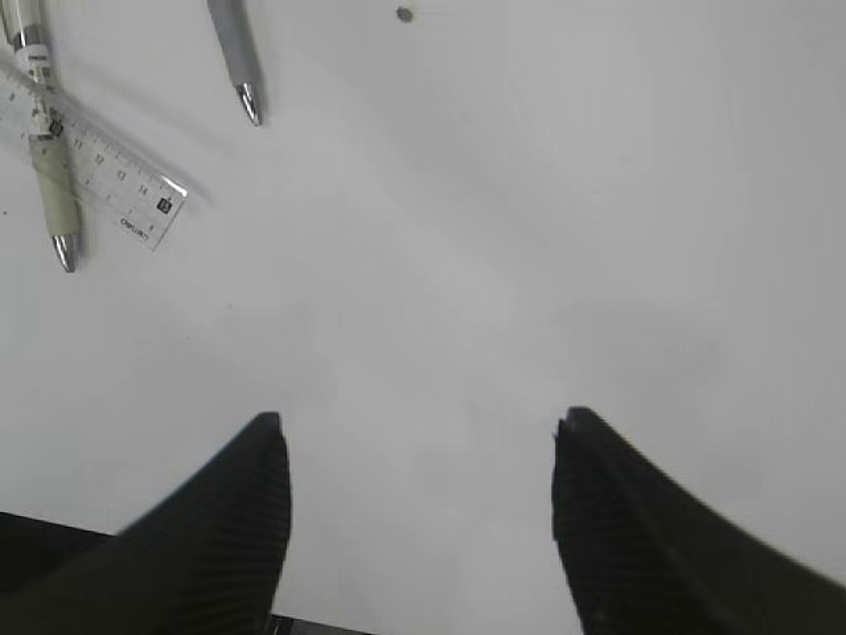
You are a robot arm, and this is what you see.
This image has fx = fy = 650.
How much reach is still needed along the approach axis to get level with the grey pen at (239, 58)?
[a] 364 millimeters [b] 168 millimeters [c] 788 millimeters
b
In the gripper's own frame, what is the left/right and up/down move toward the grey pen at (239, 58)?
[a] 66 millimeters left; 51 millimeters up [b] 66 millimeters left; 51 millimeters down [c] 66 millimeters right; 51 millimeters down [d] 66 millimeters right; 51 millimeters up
a
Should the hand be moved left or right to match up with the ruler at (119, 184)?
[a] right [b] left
b
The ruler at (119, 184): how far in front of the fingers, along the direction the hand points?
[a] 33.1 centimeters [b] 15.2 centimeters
b
